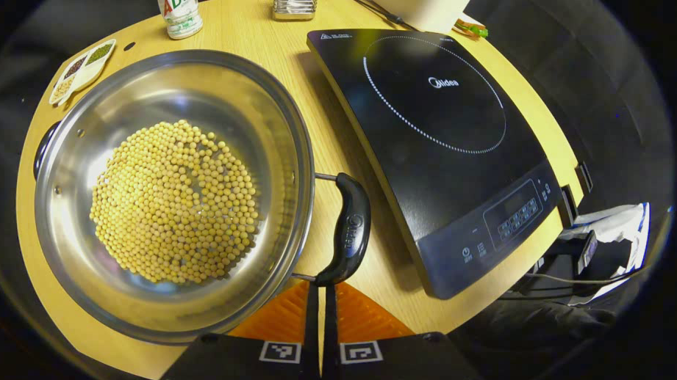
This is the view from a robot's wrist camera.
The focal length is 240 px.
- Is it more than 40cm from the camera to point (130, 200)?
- No
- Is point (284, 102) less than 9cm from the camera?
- No
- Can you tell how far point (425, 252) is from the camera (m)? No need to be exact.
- 0.17m
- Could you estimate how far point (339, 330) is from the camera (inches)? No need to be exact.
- 3in
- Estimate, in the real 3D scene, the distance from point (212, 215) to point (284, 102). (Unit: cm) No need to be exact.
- 13cm
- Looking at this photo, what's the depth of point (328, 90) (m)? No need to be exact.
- 0.26m
